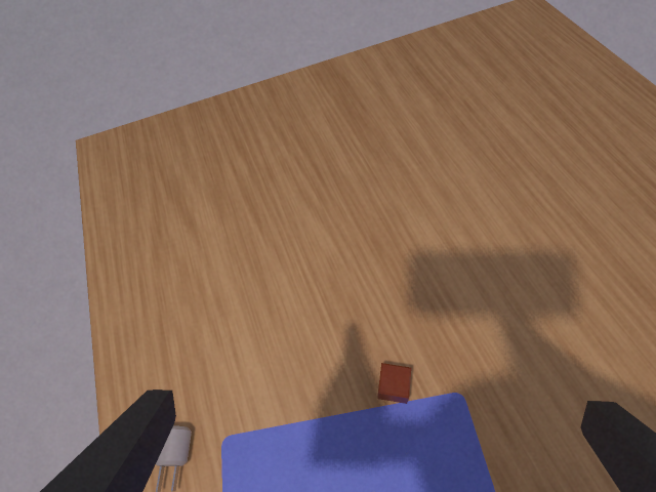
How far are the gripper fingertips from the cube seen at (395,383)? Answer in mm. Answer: 270
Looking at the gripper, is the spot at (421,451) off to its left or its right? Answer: right
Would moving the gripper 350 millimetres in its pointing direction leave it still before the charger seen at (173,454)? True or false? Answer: false
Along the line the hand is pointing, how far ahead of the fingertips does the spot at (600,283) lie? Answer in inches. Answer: 12
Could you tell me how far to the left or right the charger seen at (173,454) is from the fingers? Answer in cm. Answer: left 14
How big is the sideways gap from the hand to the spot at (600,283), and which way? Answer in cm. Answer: right 25
